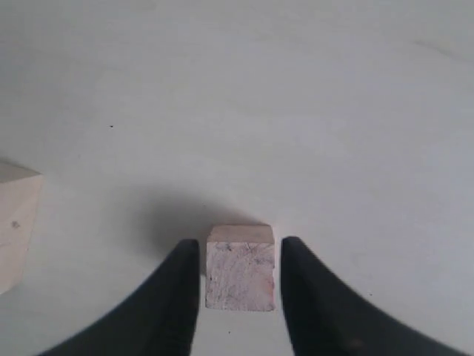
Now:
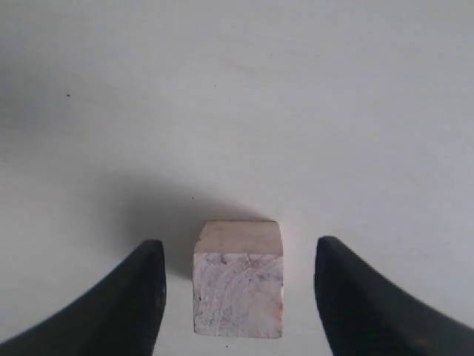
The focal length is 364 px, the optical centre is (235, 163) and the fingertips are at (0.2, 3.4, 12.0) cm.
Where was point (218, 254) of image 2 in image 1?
[225, 242]
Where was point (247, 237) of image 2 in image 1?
[246, 233]
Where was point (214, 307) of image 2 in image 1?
[221, 285]
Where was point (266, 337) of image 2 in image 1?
[262, 310]
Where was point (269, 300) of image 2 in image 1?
[263, 279]
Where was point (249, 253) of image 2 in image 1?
[248, 242]
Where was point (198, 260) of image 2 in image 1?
[210, 248]
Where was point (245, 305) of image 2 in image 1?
[245, 283]
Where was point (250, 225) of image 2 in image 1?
[249, 226]
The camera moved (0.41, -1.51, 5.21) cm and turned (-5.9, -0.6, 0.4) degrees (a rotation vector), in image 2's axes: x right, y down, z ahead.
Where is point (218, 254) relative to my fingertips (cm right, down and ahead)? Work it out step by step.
Same point in image 1: (225, 242)
Lens distortion: small
Corrected for the turn = (225, 242) rotated by (5.9, 0.6, -0.4) degrees = (229, 204)
Parallax in y = 204 − 254 = -50 px
Pixels from centre = 204 − 163 = 41 px
Depth = (focal length × move down − pixels from centre × move ahead) ÷ parallax = (364 × (-1.51) − 41 × 5.21) ÷ (-50) = (-549.64 − 213.61) ÷ (-50) = -763.25 ÷ (-50) = 15.3 cm
Right of the camera = (x − centre x) × depth ÷ focal length = (218 − 235) × 15.3 ÷ 364 = -0.7 cm
Down from the camera = (y − centre y) × depth ÷ focal length = (254 − 163) × 15.3 ÷ 364 = 3.8 cm
Offset = (right, down, depth) − fingertips = (-0.7, 3.8, 15.3) − (0.2, 3.4, 12.0) = (-0.9, 0.4, 3.3) cm
Between the fingers? no
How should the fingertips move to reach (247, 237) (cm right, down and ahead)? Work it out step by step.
Same point in image 1: (246, 233)
Lens distortion: small
Corrected for the turn = (246, 233) rotated by (5.9, 0.6, -0.4) degrees = (250, 195)
Parallax in y = 195 − 237 = -42 px
Pixels from centre = 195 − 163 = 32 px
Depth = (focal length × move down − pixels from centre × move ahead) ÷ parallax = (364 × (-1.51) − 32 × 5.21) ÷ (-42) = (-549.64 − 166.72) ÷ (-42) = -716.36 ÷ (-42) = 17.1 cm
Right of the camera = (x − centre x) × depth ÷ focal length = (247 − 235) × 17.1 ÷ 364 = 0.6 cm
Down from the camera = (y − centre y) × depth ÷ focal length = (237 − 163) × 17.1 ÷ 364 = 3.5 cm
Offset = (right, down, depth) − fingertips = (0.6, 3.5, 17.1) − (0.2, 3.4, 12.0) = (0.4, 0.1, 5.1) cm
Between the fingers? no
